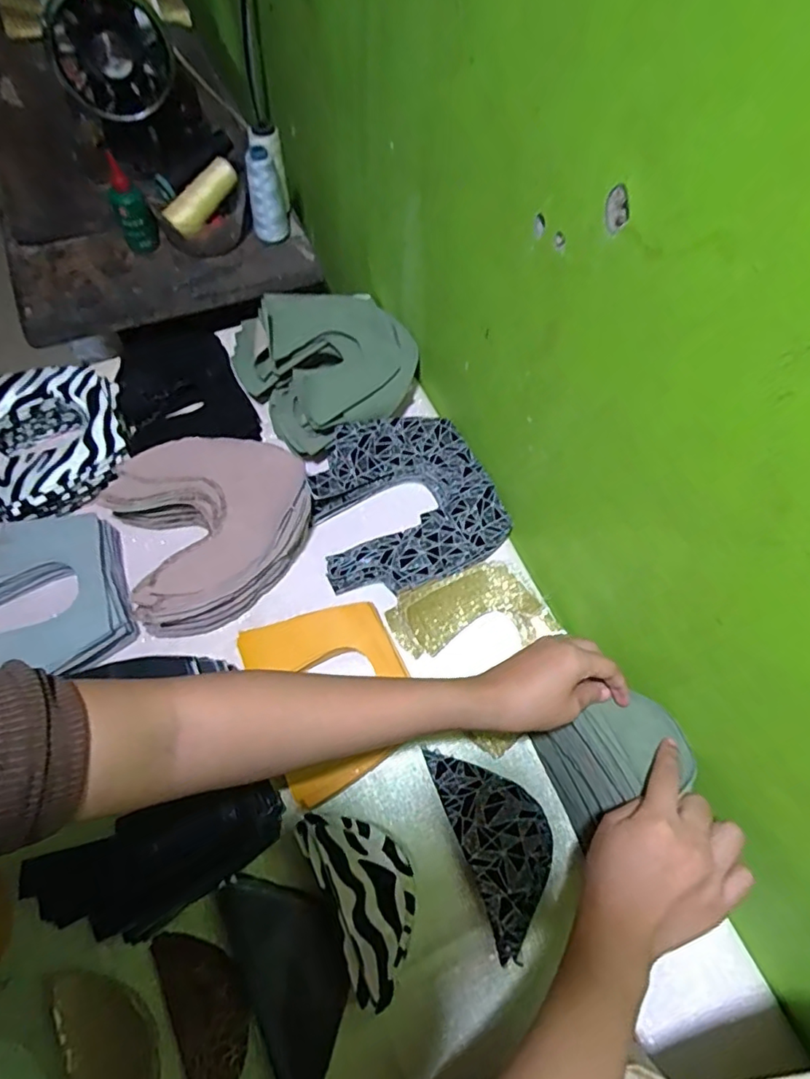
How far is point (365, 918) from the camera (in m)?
0.379
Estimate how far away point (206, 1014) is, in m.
0.392
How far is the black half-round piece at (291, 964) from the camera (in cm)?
39.9
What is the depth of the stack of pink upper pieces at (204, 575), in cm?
55.4
